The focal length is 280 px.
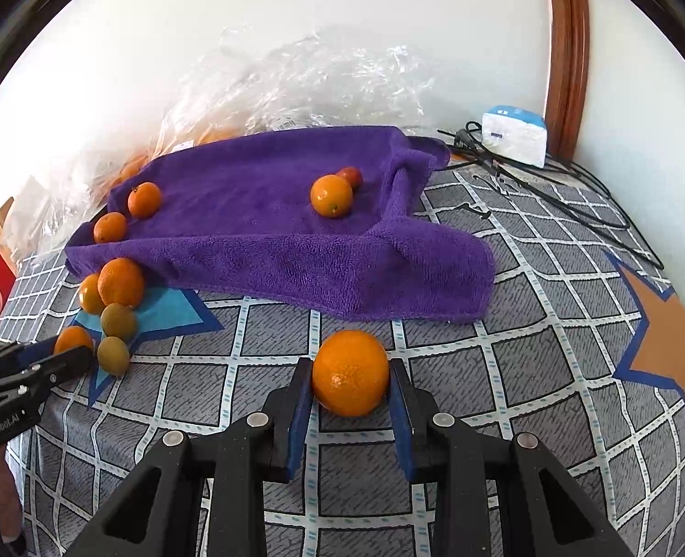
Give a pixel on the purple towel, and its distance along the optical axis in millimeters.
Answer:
(272, 239), 142 millimeters

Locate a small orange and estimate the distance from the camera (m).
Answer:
[331, 196], 0.192 m

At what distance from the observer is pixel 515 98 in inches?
14.17

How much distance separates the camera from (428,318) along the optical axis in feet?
0.452

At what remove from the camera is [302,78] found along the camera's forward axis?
32.7 cm

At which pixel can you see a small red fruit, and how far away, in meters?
(350,176), 0.217 meters

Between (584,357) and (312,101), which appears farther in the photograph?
(312,101)

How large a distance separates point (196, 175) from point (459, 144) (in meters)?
0.345

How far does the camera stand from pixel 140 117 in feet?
1.222

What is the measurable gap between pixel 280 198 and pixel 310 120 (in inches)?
5.81

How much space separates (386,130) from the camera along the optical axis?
26.3cm

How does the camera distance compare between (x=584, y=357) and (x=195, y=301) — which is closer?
(x=584, y=357)

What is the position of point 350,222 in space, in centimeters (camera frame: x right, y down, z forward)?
(0.6, -3.9, 19.6)

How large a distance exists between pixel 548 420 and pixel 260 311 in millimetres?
159

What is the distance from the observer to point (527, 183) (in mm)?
243

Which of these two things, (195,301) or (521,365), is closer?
(521,365)

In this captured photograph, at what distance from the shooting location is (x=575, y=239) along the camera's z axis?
17.6 cm

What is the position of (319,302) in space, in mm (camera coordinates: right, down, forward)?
(-12, 13, 149)

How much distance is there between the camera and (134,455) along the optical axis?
0.303 feet

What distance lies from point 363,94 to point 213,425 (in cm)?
40.2
